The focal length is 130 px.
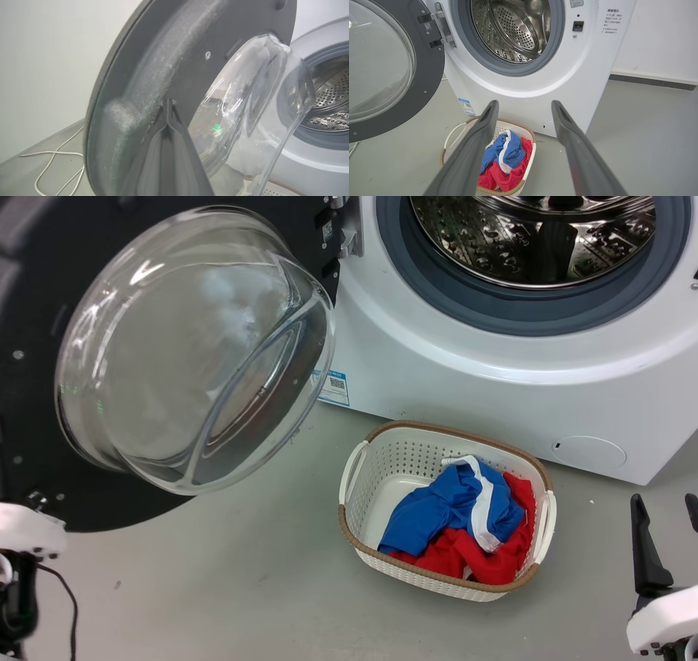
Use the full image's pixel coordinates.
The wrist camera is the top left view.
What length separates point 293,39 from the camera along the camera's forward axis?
33.2cm

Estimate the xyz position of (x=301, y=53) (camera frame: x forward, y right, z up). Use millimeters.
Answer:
(357, 362, 117)

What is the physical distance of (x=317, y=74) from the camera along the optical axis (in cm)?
35.7

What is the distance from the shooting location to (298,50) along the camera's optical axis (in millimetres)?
358

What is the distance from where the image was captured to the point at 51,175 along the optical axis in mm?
561

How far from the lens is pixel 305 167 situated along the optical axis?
17.65 inches

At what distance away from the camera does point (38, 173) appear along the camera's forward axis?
564 mm

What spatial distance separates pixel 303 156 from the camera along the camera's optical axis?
0.452 m

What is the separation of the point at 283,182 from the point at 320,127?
0.906ft

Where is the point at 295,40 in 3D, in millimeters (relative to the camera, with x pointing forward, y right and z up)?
(337, 324, 144)

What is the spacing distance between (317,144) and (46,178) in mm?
1068

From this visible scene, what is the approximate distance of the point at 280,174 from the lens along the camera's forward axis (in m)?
0.511

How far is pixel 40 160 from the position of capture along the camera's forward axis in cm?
61.3

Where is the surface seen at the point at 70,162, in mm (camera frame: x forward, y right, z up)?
(629, -502, -330)
